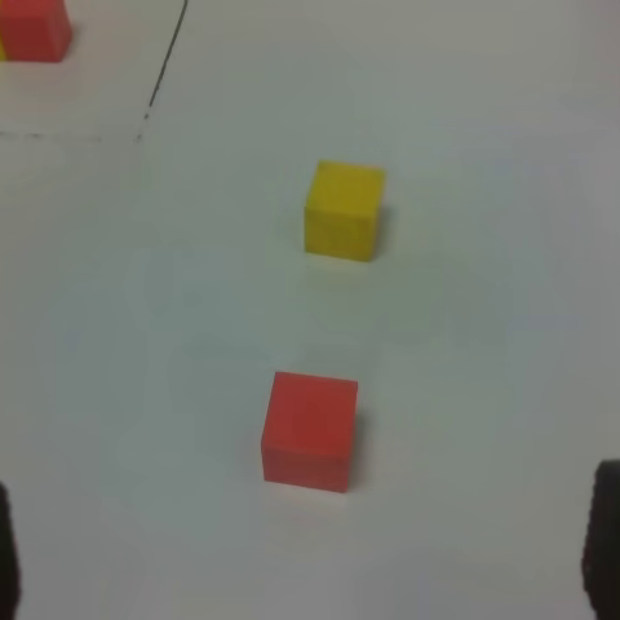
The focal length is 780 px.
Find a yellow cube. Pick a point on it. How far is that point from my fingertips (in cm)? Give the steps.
Where the fingertips would meet: pixel (292, 514), depth ≈ 12.0 cm
Yellow cube: pixel (342, 211), depth ≈ 43.9 cm
Forward = object depth − fingertip depth = 43.9 − 12.0 = 31.9 cm
Right of the fingertips ≈ 4.1 cm
Down from the fingertips ≈ -8.9 cm
Straight-line distance = √(forward² + right² + down²) = √(31.9² + 4.1² + (-8.9)²) = 33.4 cm
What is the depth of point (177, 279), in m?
0.46
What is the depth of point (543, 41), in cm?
60.0
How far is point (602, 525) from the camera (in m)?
0.11
